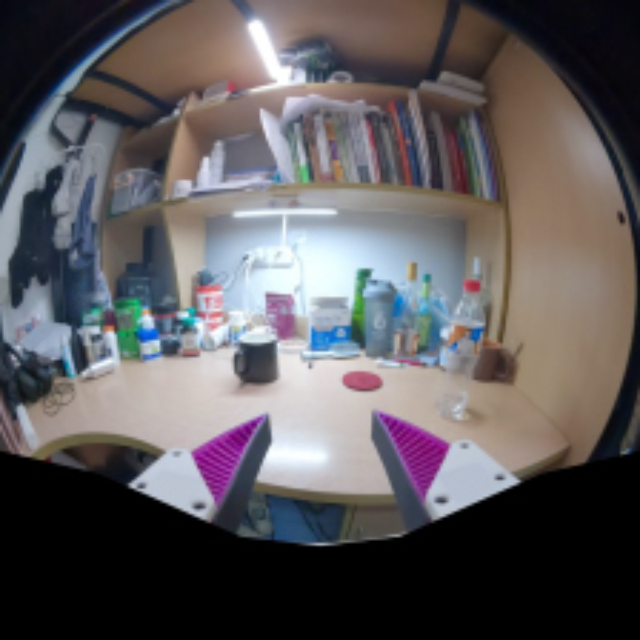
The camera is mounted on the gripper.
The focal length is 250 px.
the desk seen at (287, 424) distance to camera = 398 millimetres
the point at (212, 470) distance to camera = 81 millimetres
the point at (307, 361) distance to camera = 694 millimetres
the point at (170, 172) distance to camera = 589 millimetres
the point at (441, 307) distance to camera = 726 millimetres
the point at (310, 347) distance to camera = 771 millimetres
